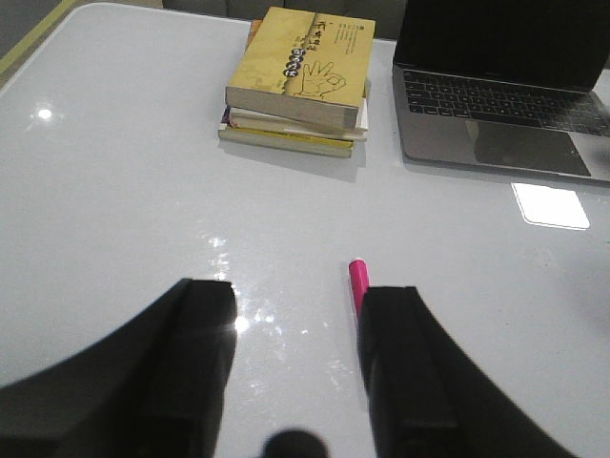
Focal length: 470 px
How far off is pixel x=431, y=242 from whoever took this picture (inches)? approx. 18.1 inches
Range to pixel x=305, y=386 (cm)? approx. 34.8 centimetres
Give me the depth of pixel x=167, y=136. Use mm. approx. 525 millimetres
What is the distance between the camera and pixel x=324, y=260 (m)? approx. 0.431 metres
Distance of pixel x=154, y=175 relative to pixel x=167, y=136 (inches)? approx. 2.5 inches
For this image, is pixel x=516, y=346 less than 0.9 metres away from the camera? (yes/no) yes
